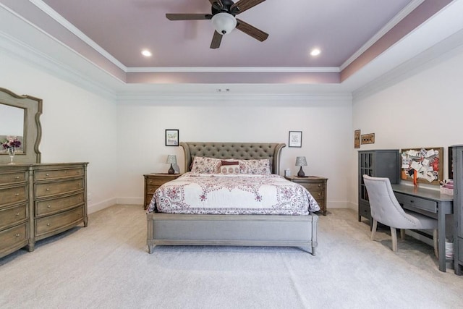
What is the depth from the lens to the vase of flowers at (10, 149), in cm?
268.2
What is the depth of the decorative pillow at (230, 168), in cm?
404.3
